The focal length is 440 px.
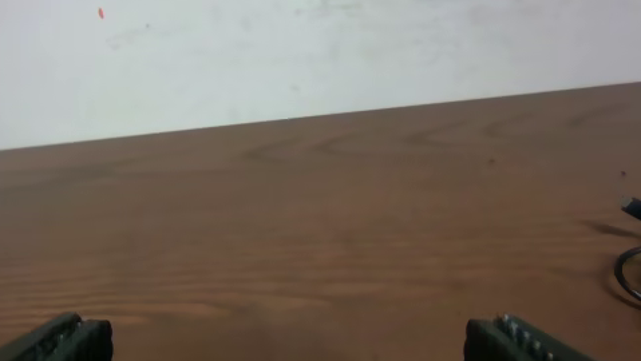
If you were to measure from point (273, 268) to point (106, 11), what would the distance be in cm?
39.6

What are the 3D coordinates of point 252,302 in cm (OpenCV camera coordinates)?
(-5.2, 9.2, 32.4)

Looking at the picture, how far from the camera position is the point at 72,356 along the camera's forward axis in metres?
0.089

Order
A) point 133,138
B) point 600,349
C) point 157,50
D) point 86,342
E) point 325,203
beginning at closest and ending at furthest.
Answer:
1. point 86,342
2. point 600,349
3. point 325,203
4. point 157,50
5. point 133,138

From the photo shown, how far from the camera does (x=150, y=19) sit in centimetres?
53.0

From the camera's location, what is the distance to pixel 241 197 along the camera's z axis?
45.0 cm

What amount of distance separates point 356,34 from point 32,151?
0.477 metres

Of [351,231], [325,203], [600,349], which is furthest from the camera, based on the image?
[325,203]

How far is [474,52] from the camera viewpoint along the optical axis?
0.599 meters

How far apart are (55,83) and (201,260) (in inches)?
14.61

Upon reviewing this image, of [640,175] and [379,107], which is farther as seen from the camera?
[379,107]

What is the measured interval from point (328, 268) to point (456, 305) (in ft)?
0.327

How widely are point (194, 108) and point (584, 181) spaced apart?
468mm

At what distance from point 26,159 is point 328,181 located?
0.424 m

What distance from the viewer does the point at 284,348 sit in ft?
0.941

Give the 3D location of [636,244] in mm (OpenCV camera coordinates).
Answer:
(247, 50, 354)

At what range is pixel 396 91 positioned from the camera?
61.5 cm

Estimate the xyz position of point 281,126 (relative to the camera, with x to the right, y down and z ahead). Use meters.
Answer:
(-0.054, -0.075, 0.600)

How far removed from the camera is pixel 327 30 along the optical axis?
0.562 m

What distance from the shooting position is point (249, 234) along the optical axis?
15.57 inches

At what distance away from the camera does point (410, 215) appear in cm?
40.5

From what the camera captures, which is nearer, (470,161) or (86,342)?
(86,342)

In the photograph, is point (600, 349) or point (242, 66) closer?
point (600, 349)
